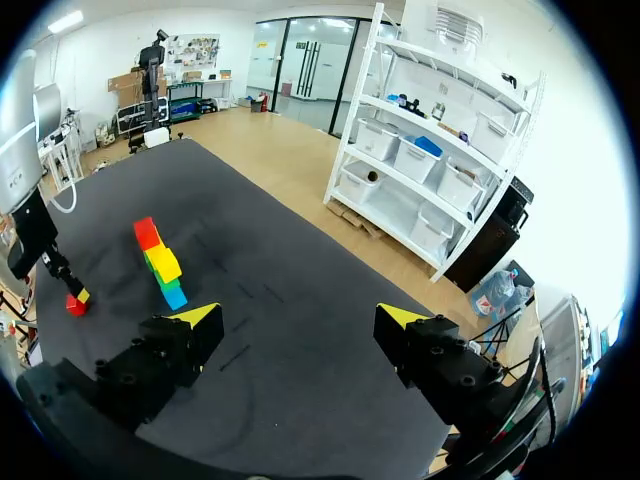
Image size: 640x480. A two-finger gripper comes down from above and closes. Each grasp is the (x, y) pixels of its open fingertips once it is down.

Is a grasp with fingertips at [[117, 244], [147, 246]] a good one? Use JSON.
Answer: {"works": false, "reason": "finger_hits_object"}

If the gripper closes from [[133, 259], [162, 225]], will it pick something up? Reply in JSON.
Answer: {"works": true}

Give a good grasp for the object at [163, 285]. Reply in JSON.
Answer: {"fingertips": [[128, 251], [177, 237]]}

